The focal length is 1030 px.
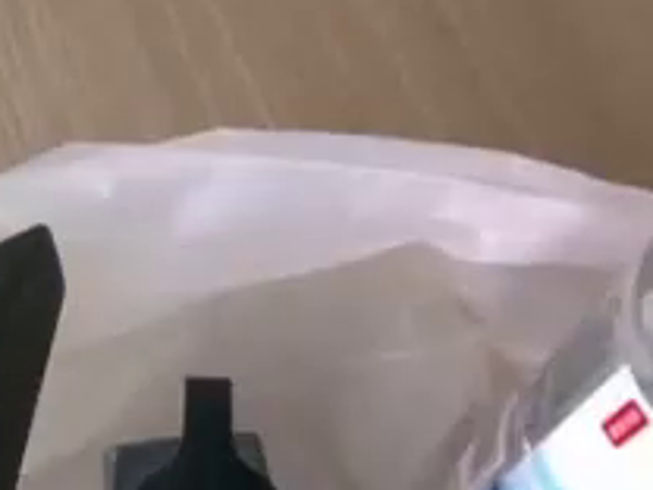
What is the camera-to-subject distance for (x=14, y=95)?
1.159 ft

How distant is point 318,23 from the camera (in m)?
0.38

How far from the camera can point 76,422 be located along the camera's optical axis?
0.30m

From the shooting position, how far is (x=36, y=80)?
0.36 meters

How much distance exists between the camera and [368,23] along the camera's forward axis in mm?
387

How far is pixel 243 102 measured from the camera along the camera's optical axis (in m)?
0.36

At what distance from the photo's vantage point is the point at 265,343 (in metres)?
0.31

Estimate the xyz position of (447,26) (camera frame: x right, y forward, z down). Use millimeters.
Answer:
(47, 391, -82)

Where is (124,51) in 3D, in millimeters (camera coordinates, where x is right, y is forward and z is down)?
(-70, 367, -67)

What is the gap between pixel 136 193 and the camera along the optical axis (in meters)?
0.22

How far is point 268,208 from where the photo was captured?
0.772ft

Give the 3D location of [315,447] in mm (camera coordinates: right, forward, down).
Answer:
(-3, 309, 62)

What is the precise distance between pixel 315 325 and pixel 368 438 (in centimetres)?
3.8
